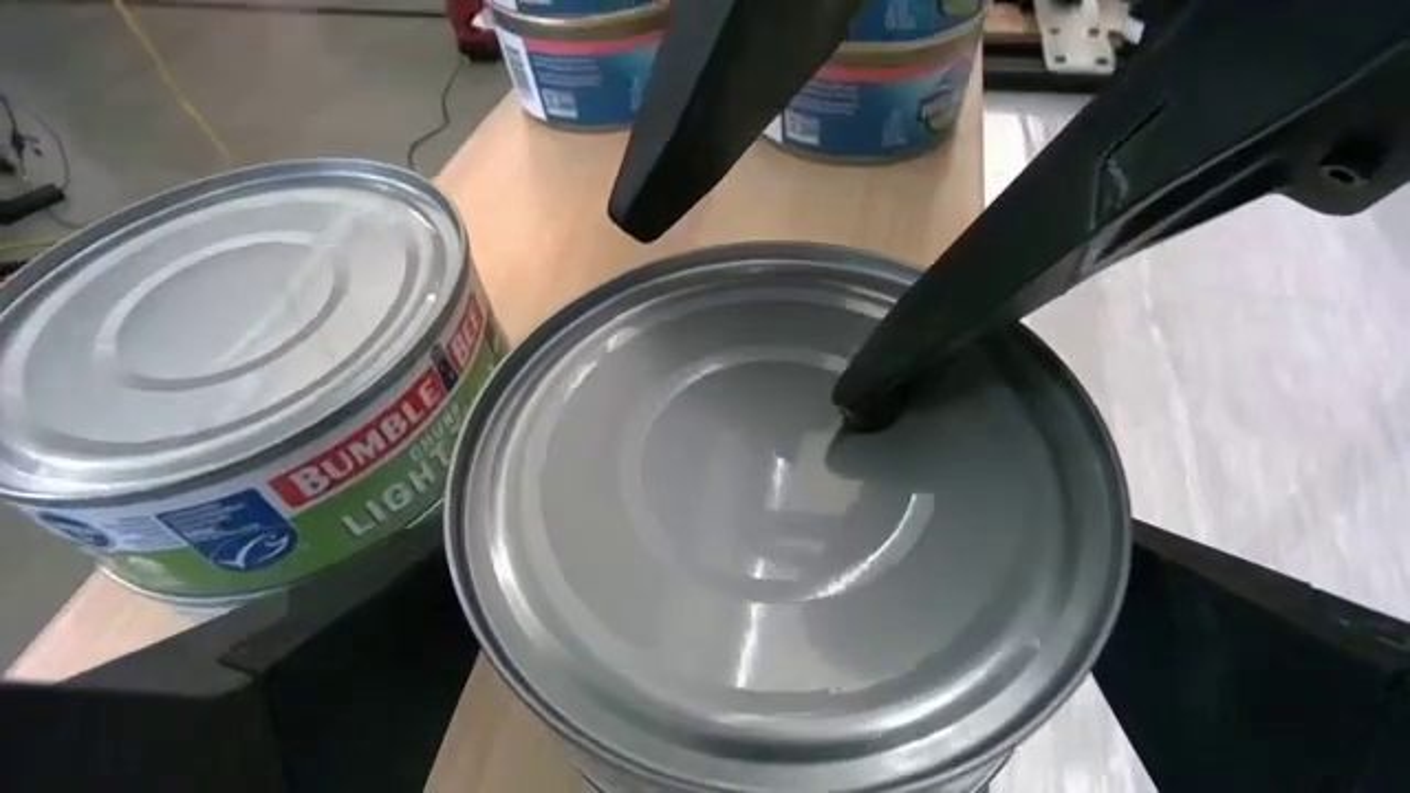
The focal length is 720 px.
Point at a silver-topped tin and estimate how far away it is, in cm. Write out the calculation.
Position in the image: (769, 485)
Edges: (446, 518), (1129, 518)
Span in pixels = 1129 - 446 = 683 px
True span ≈ 8.4 cm
Depth = focal length * true span / span in pixels = 720 * 8.4 / 683 = 8.9 cm
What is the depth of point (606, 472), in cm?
9.8
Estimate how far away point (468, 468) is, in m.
0.094
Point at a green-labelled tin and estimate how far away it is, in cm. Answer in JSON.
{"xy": [232, 362], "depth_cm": 11.5}
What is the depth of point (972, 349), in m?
0.107
